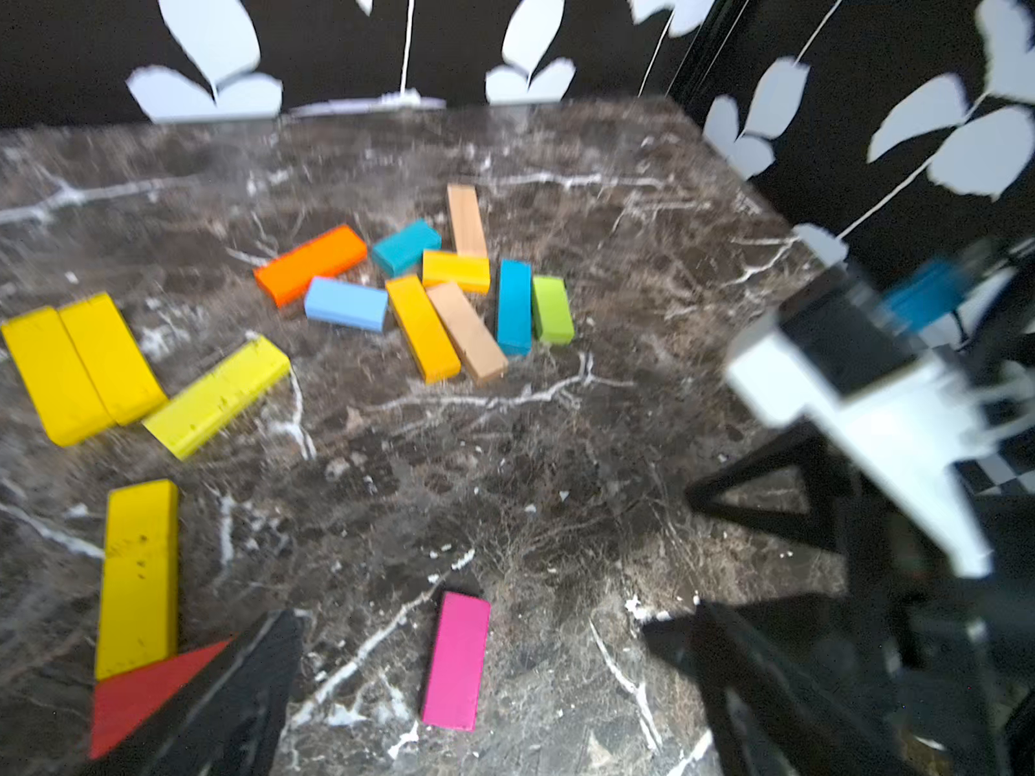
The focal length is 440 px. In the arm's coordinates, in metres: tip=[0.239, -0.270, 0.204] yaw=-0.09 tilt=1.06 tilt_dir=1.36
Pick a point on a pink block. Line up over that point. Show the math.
Pink block: at (455, 661)
Where the gripper would land: (416, 660)
Gap right in the image ≈ 0.021 m
Gap up in the image ≈ -0.001 m
Image right, in the arm's axes = (cos(yaw), sin(yaw)) = (cos(-0.09), sin(-0.09)) = (0.996, -0.090)
Image up, in the arm's axes = (-sin(yaw), cos(yaw)) = (0.090, 0.996)
Move = gap right × image right + gap up × image up = 0.021 × (0.996, -0.090) + (-0.001) × (0.090, 0.996) = (0.021, -0.003) m
New position = tip + move = (0.239, -0.270) + (0.021, -0.003) = (0.260, -0.273) m
Length of the move = √(0.021² + (-0.003)²) = 0.021 m
Lined up to begin with (within 0.02 m)? 0.021 ≥ 0.02, so no
